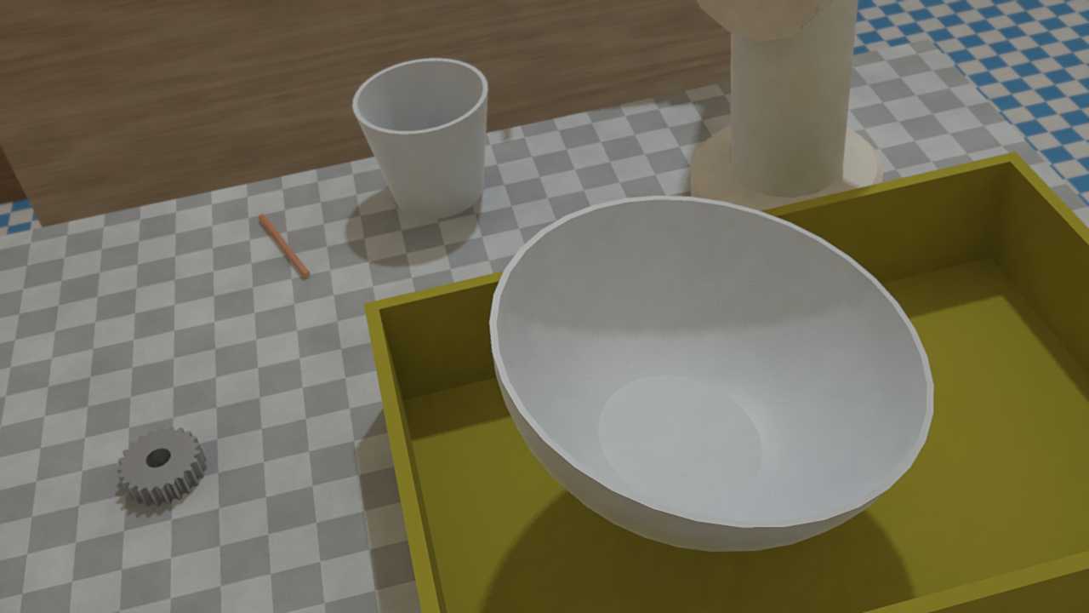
<question>Quick check: how far is the bowl @ [708, 372] from the spot at [1010, 551]?
Options: 0.088m | 0.167m</question>
<answer>0.167m</answer>
<question>Quick check: how far is the spot at [463, 329] from the cup @ [433, 156]?
Options: 0.154m | 0.440m | 0.260m | 0.091m</question>
<answer>0.154m</answer>
<question>Quick check: how far is the spot at [154, 579] from the gear @ [162, 466]?
Options: 0.066m | 0.105m</question>
<answer>0.066m</answer>
<question>Quick check: how far is the spot at [586, 204] from the spot at [849, 139]?
Options: 0.178m | 0.095m</question>
<answer>0.178m</answer>
<question>Quick check: how far is the spot at [15, 286] from the spot at [959, 210]?
Options: 0.611m | 0.285m</question>
<answer>0.611m</answer>
<question>From this vantage point, how far off is the cup @ [433, 156]?
Options: 3.194m | 0.369m | 1.556m | 0.758m</question>
<answer>0.758m</answer>
<question>Distance of the gear @ [162, 466] from camera < 1m?
Options: No | Yes</question>
<answer>Yes</answer>
<question>Can you tell how far the bowl @ [708, 372] is from the camera?
Options: 1.141m | 0.599m | 0.315m</question>
<answer>0.599m</answer>
